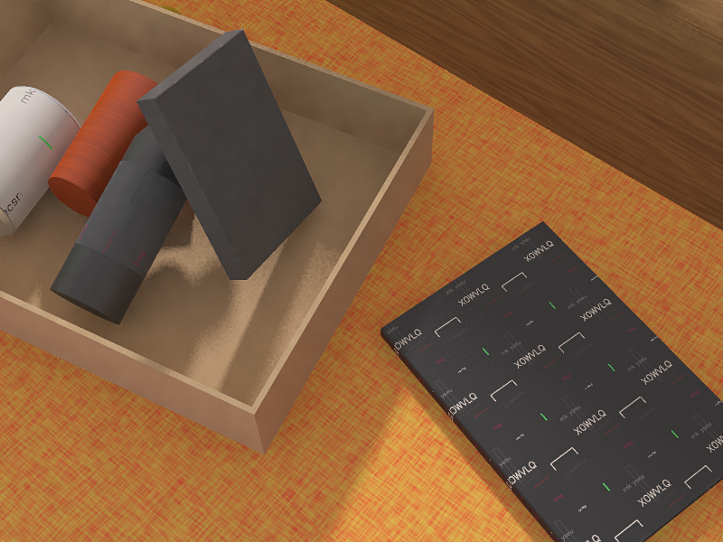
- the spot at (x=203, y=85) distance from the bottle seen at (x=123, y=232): 12.8 centimeters.
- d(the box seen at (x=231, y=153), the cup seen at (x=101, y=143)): 12.5 centimeters.
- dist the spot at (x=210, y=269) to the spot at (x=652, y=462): 38.0 centimeters.
